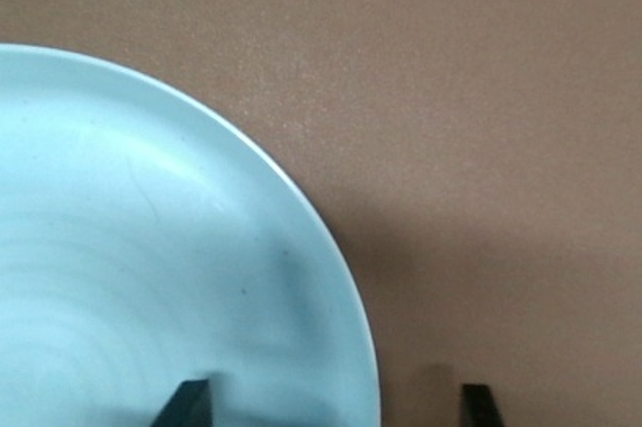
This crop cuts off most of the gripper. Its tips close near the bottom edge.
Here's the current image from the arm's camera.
Please say if the light-blue plate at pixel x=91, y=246 is on the left or right of the tool. Answer in a sentence. -> The side of the gripper that the light-blue plate is on is the left.
Looking through the gripper camera, what's the vertical distance between the gripper's aim line and the light-blue plate? (Unit: mm) Answer in a sentence. -> In end-effector coordinates, the vertical delta from the gripper's pointing axis to the light-blue plate is 45 mm up.
I need the approach-axis distance from the fingertips to the light-blue plate. (Unit: mm) Answer in a sentence. -> In the pointing direction, the distance still to close between the jaws and the light-blue plate is 5 mm.
